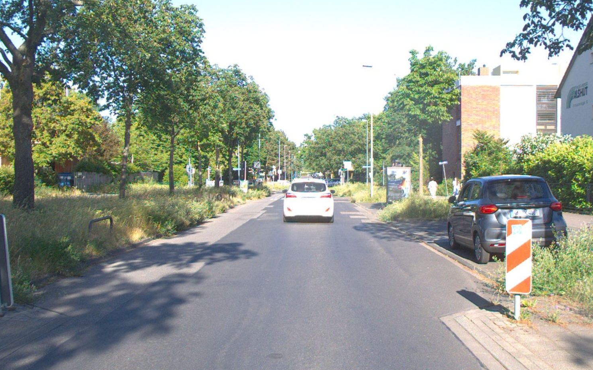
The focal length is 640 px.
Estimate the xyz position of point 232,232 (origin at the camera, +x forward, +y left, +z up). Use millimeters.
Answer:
(18896, 1863, -1327)

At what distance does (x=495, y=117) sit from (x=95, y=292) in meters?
53.4

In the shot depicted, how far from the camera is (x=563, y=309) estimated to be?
682cm

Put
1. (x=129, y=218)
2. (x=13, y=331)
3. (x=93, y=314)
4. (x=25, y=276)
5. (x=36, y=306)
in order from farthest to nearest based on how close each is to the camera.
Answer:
(x=129, y=218)
(x=25, y=276)
(x=36, y=306)
(x=93, y=314)
(x=13, y=331)

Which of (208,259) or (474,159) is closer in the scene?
(208,259)

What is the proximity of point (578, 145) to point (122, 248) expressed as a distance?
59.7 ft

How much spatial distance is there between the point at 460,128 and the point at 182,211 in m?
41.7

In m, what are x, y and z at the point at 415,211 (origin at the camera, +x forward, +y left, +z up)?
(23.37, -4.34, -0.92)

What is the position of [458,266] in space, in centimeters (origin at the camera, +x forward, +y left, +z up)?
(1159, -292, -141)

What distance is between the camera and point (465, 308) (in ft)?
25.5

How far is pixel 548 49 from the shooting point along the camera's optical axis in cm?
1183

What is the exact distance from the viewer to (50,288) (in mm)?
9676

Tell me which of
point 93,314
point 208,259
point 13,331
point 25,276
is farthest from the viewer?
point 208,259

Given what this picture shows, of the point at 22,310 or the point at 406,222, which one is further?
the point at 406,222

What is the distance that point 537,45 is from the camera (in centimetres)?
1199

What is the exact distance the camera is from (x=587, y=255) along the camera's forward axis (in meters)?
8.99

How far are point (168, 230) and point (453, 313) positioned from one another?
38.4 feet

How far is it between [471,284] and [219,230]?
11308mm

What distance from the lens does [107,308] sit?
26.0 ft

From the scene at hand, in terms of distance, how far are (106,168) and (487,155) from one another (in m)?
29.5

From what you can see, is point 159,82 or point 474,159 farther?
point 474,159

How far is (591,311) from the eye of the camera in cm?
699

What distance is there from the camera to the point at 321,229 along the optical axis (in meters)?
19.8
